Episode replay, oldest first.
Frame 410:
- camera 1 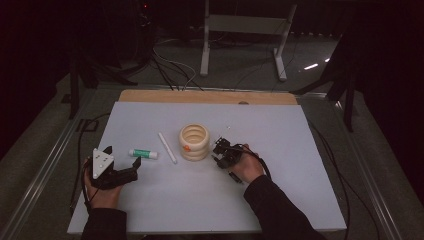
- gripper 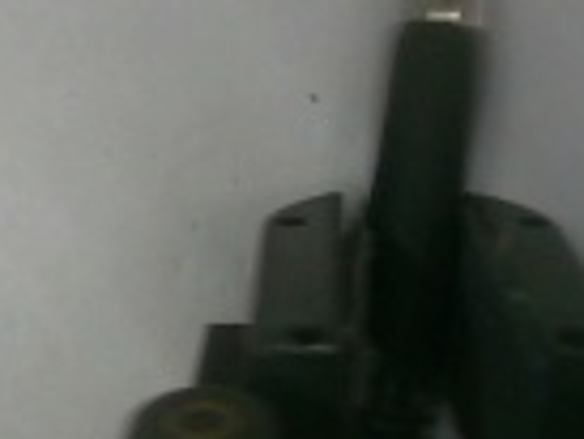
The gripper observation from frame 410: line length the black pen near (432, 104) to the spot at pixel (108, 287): 1.8 in.
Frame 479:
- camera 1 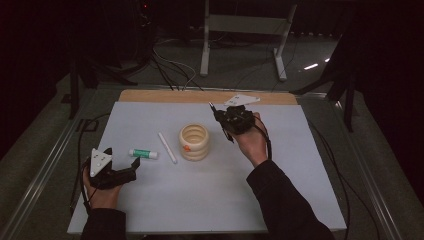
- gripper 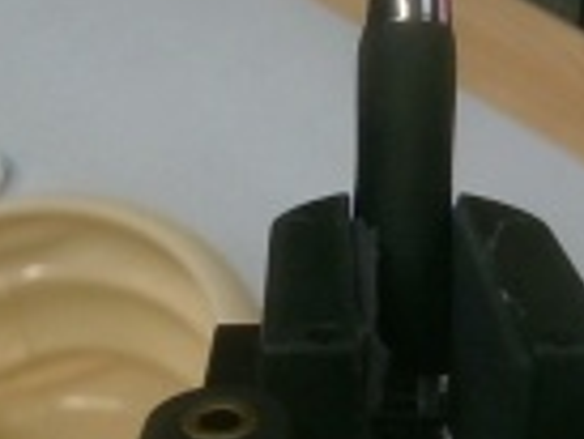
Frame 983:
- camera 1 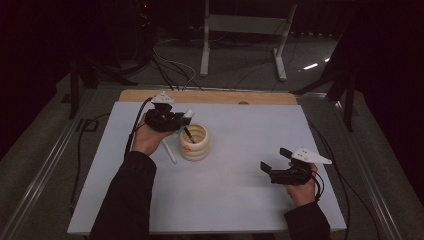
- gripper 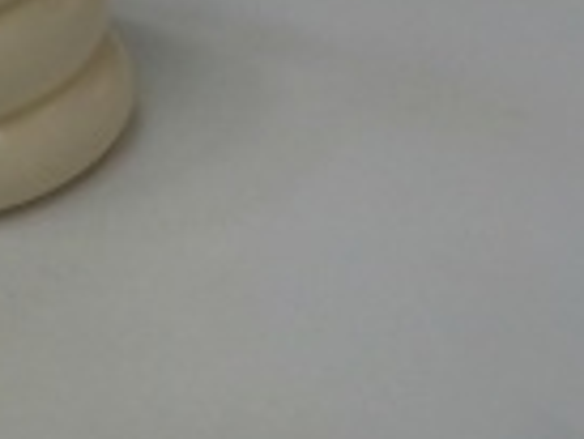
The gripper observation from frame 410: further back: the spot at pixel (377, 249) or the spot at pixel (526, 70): The spot at pixel (526, 70).
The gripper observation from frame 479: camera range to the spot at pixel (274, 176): 13.9 in.
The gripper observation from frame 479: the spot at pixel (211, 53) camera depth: 15.7 in.
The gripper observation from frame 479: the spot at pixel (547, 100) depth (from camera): 16.5 in.
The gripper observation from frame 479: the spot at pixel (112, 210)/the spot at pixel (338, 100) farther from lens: The spot at pixel (338, 100).
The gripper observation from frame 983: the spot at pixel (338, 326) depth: 9.5 in.
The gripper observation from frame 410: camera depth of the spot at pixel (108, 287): 4.4 in.
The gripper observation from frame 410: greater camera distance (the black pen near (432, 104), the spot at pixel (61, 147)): The spot at pixel (61, 147).
